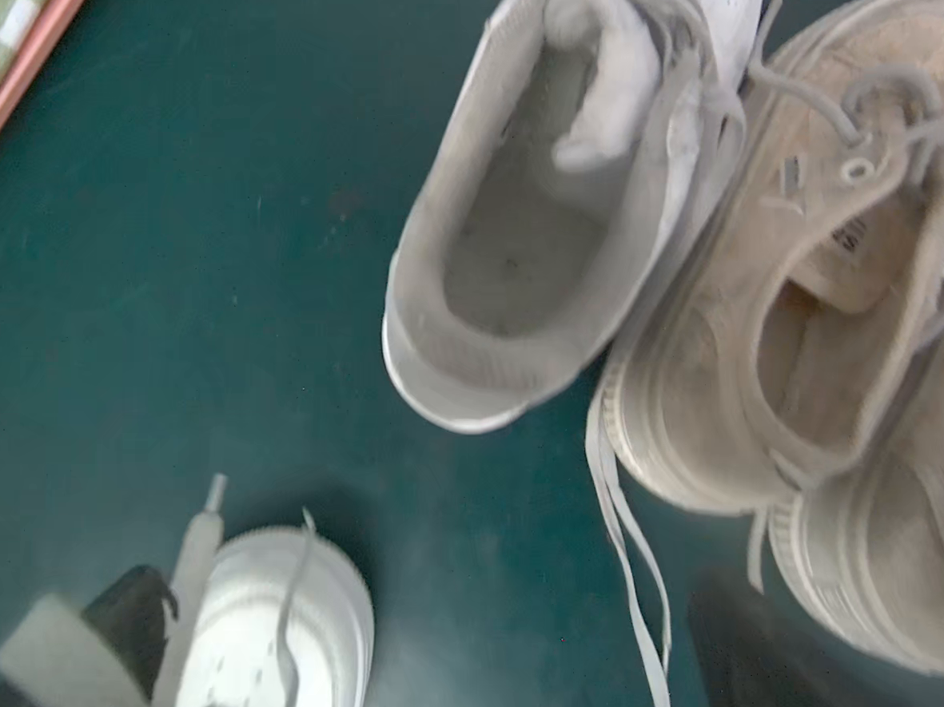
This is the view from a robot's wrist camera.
Would the hand remain short of the beige shoe near x=747, y=392 following a 100 mm forward move along its axis? Yes or no? Answer: no
What side-to-side motion aligns the claw with the beige shoe near x=747, y=392? (Unit: mm) Roughly is fine. Answer: right: 108 mm
